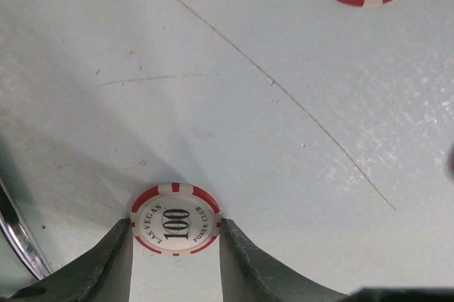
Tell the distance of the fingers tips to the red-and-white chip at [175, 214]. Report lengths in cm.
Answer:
The fingertips are 0.6 cm from the red-and-white chip at [175, 214].
